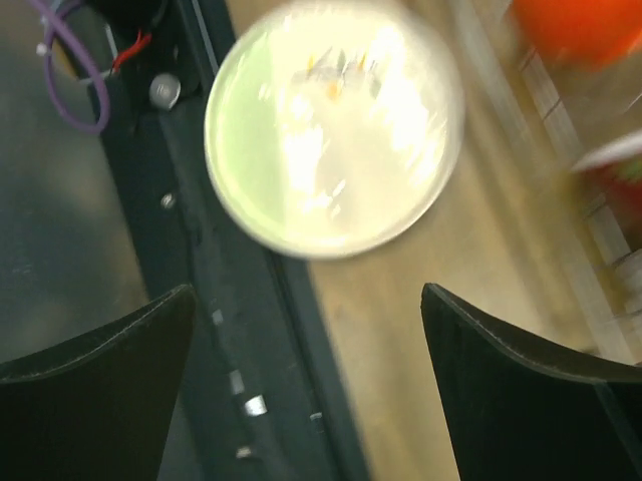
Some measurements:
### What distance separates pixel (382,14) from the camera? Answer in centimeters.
The camera is 31.4 centimeters from pixel (382,14).

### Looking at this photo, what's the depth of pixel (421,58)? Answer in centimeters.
Pixel (421,58) sits about 31.2 centimeters away.

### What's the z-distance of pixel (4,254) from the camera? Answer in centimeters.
Somewhere near 39.4 centimeters.

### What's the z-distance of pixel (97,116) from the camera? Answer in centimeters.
Estimated at 37.9 centimeters.

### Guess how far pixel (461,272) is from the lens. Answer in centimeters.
It's roughly 33.1 centimeters from the lens.

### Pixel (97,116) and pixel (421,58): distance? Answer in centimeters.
It comes to 30.6 centimeters.

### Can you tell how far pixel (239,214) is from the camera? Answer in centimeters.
34.0 centimeters from the camera.

